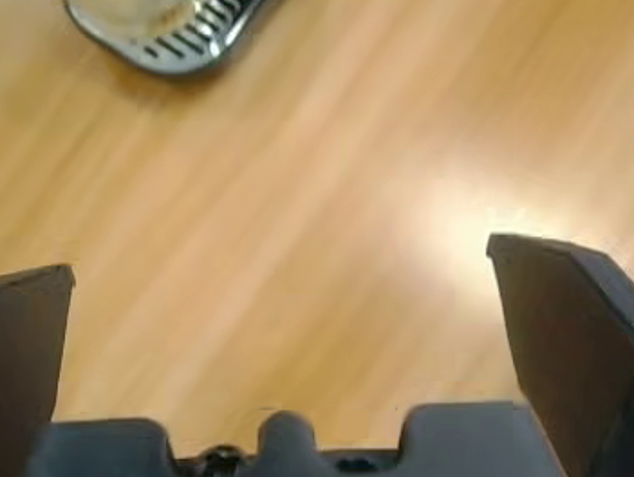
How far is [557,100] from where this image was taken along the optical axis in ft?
0.857

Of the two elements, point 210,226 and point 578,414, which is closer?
point 578,414

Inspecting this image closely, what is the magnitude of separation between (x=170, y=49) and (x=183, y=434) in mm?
165

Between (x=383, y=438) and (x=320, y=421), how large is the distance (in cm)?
2.9

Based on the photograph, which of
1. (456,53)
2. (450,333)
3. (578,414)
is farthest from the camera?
(456,53)

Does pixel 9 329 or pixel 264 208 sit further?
pixel 264 208

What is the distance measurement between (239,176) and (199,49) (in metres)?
0.055

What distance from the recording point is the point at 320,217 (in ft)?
0.811

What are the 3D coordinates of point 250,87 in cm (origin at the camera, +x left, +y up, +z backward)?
(3.1, 6.9, -25.8)

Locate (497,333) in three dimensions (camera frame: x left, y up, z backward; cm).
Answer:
(-8.0, -4.2, -24.0)

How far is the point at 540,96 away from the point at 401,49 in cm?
6.8

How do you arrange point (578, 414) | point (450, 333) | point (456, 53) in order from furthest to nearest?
point (456, 53) > point (450, 333) > point (578, 414)

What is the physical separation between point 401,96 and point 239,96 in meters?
0.075

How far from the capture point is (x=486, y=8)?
26.9 cm

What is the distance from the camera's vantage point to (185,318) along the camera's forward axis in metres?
0.236

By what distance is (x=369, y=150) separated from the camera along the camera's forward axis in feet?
0.833

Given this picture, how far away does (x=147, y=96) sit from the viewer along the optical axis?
0.838ft

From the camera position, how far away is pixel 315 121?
25.6cm

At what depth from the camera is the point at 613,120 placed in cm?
26.0

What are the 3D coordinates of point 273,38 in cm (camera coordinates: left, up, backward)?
(2.1, 9.3, -26.3)

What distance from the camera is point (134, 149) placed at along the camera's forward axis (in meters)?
0.251

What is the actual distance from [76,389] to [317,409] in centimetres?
10.8

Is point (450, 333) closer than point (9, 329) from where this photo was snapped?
No
